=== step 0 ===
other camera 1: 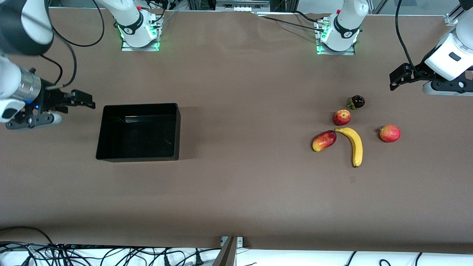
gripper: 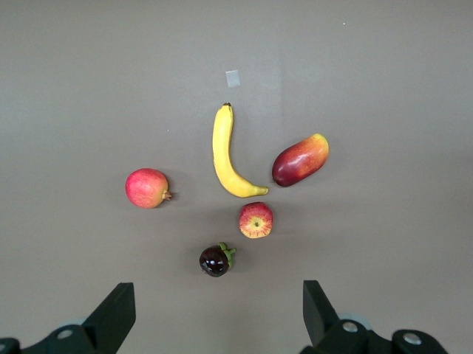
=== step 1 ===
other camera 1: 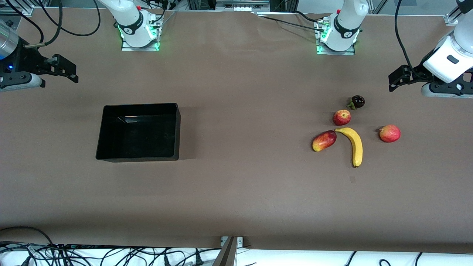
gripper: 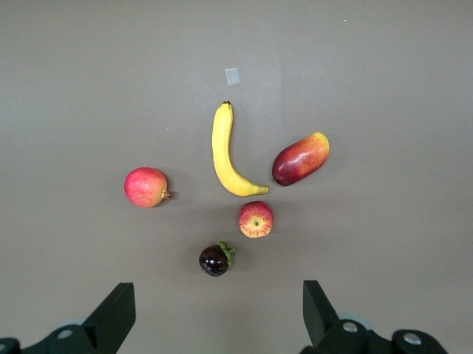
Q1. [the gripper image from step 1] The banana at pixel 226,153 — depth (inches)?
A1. Maybe 21.1in.

